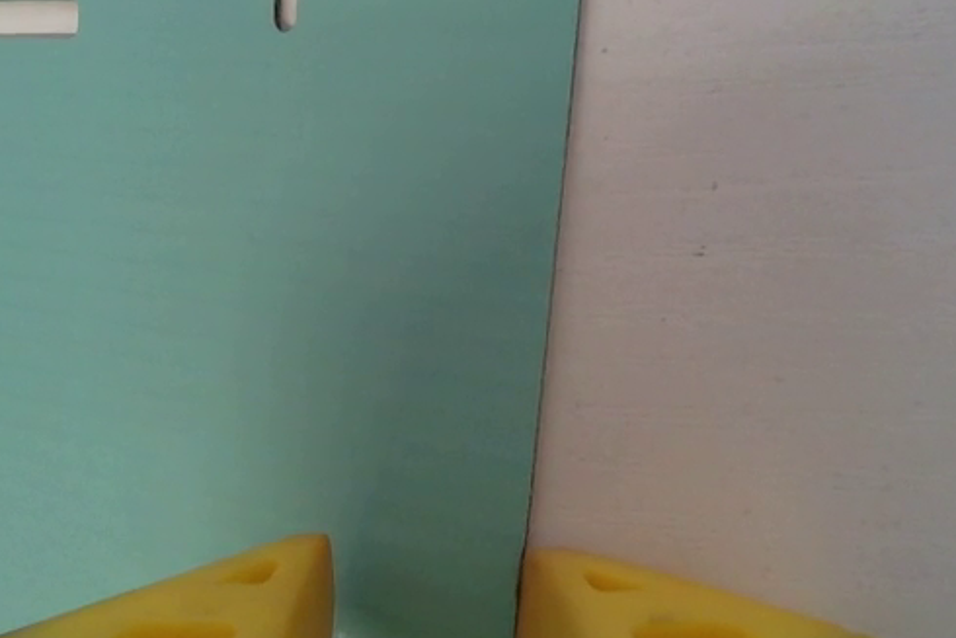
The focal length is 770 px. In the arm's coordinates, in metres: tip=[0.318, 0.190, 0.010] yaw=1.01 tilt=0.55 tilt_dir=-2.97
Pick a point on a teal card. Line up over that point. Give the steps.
Teal card: at (184, 278)
Spot straight below the gripper: (448, 565)
Error right in the image ≈ -0.038 m
Error up in the image ≈ 0.035 m
Image right, in the arm's axes = (cos(yaw), sin(yaw)) = (cos(1.01), sin(1.01)) = (0.532, 0.847)
Image up, in the arm's axes = (-sin(yaw), cos(yaw)) = (-0.847, 0.532)
Move = error right * image right + error up * image up = -0.038 * (0.532, 0.847) + 0.035 * (-0.847, 0.532) = (-0.050, -0.014) m
Target = tip + move = (0.318, 0.190) + (-0.050, -0.014) = (0.268, 0.176) m
Distance to move = sqrt((-0.050)^2 + (-0.014)^2) = 0.052 m
Lined up before the move (within 0.02 m)? 0.052 >= 0.02, so no
